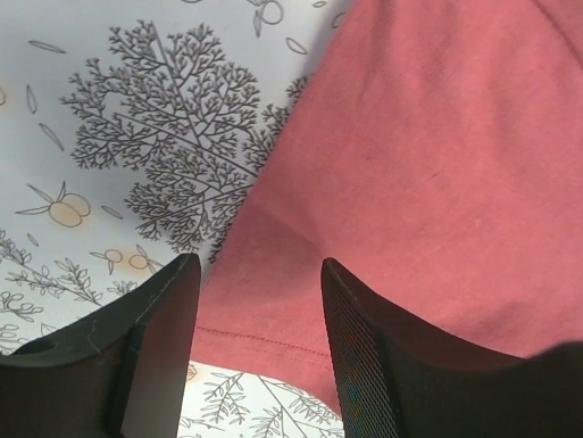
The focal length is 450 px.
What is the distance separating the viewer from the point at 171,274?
120 millimetres

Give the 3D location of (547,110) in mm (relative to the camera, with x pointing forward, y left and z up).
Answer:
(135, -75, 32)

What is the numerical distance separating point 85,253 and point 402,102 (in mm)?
117

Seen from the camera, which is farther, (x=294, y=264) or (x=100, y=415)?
(x=294, y=264)

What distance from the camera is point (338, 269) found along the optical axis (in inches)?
5.13

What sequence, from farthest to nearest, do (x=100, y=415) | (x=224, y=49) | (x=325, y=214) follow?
1. (x=325, y=214)
2. (x=224, y=49)
3. (x=100, y=415)

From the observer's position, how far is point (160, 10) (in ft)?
0.359

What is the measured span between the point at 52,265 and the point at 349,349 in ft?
0.383

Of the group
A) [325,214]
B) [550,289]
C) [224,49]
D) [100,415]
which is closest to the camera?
[100,415]

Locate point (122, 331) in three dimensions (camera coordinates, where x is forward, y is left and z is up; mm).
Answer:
(81, 32, -21)

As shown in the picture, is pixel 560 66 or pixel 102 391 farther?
pixel 560 66

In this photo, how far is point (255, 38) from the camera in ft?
0.380

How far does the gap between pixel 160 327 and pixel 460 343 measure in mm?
59

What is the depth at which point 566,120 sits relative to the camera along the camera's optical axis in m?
0.138

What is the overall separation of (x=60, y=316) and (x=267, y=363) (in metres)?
0.089

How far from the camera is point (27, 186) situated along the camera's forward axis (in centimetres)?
13.7

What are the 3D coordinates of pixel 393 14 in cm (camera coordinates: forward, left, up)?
(11.5, -2.6, 5.3)

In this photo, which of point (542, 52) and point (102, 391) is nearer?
point (102, 391)

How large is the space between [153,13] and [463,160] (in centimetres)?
10.1

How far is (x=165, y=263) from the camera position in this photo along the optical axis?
16.0 centimetres

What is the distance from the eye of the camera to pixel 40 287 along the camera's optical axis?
6.41 inches

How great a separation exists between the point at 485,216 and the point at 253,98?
0.297 ft

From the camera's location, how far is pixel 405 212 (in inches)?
6.07
